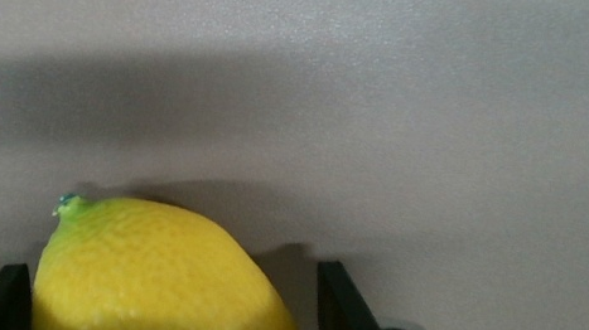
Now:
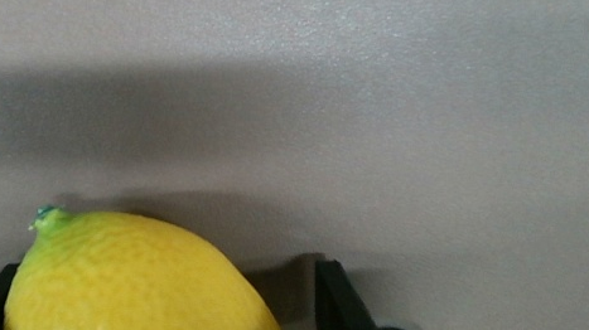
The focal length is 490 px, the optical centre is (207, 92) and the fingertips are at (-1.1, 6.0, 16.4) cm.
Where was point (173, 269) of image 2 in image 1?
[191, 247]
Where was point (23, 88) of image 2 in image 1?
[33, 77]
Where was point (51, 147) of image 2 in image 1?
[61, 136]
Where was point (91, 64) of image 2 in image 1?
[99, 60]
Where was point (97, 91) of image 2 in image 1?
[106, 79]
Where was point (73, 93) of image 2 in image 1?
[82, 82]
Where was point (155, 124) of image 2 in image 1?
[162, 115]
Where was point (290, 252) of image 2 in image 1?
[291, 240]
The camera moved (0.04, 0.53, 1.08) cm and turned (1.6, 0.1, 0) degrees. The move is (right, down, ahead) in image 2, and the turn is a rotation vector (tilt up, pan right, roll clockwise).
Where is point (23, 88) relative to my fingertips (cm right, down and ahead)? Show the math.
In image 1: (33, 77)
Lens distortion: small
Corrected for the turn = (33, 77) rotated by (-1.6, -0.1, 0) degrees = (32, 91)
Disparity in x = 32 - 23 = 9 px, too small to triangulate
Estimated depth ~ 14.6 cm
Right of the camera = (x - centre x) * depth / focal length = (23 - 207) * 14.6 / 490 = -5.5 cm
Down from the camera = (y - centre y) * depth / focal length = (88 - 92) * 14.6 / 490 = -0.1 cm
From the fingertips = (right, down, depth) - fingertips = (-5.5, -0.1, 14.6) - (-1.1, 6.0, 16.4) = (-4.4, -6.1, -1.8) cm
Between the fingers? no
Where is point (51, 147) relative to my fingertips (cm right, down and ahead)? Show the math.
In image 1: (61, 136)
Lens distortion: small, but the shift is too small to rely on once the turn is undone
Estimated depth ~ 14.7 cm
Right of the camera = (x - centre x) * depth / focal length = (51 - 207) * 14.7 / 490 = -4.7 cm
Down from the camera = (y - centre y) * depth / focal length = (147 - 92) * 14.7 / 490 = 1.6 cm
From the fingertips = (right, down, depth) - fingertips = (-4.7, 1.6, 14.7) - (-1.1, 6.0, 16.4) = (-3.6, -4.4, -1.7) cm
Between the fingers? no
